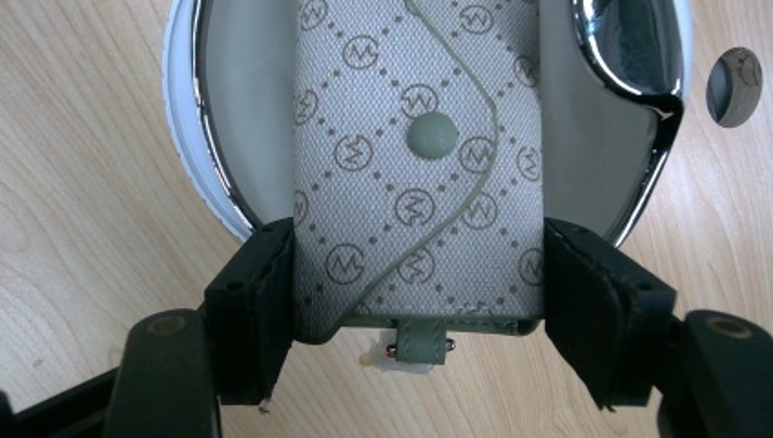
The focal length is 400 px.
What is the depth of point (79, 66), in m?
0.152
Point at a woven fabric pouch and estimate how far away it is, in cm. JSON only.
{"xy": [414, 165], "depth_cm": 8.2}
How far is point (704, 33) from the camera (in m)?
0.234
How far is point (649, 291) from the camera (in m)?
0.064
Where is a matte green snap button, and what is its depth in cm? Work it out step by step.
Position in the image: (432, 135)
Opposite edges: (410, 125), (454, 147)
Size in the image = √((454 - 410)² + (147 - 125)²) = 49 px
Real size ≈ 1.0 cm
Depth = focal length · real size / size in the image = 400 · 1.0 / 49 = 8.2 cm
